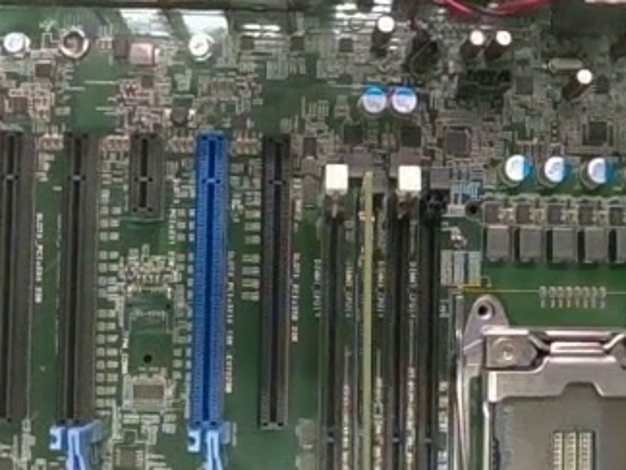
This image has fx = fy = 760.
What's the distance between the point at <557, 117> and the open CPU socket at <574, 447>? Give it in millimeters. ~107 millimeters
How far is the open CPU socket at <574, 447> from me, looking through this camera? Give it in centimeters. I'd estimate 23.7 centimeters.
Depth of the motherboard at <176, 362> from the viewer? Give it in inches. Looks like 9.5 inches.
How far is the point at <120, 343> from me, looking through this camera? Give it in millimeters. The depth is 241 millimeters.
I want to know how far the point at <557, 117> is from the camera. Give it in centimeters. Close to 24.9 centimeters.
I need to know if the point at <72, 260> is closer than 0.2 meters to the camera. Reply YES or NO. NO
